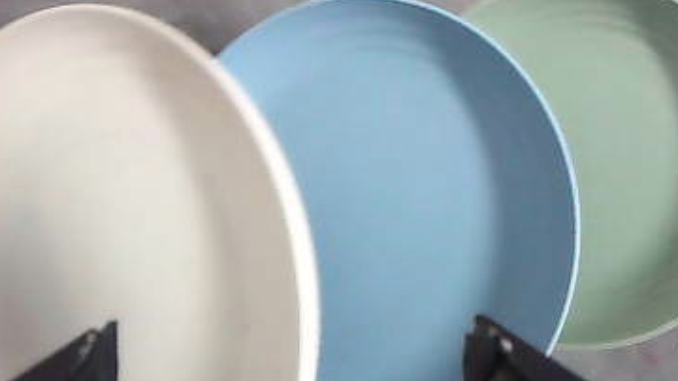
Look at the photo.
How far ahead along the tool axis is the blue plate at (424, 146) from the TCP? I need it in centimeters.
23.6

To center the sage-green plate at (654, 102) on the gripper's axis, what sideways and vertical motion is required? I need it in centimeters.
right by 19.2, down by 5.3

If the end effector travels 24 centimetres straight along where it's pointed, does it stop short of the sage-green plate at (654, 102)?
Yes.

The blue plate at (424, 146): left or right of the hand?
right

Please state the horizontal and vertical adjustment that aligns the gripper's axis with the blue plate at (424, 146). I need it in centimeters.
right by 5.6, down by 4.6

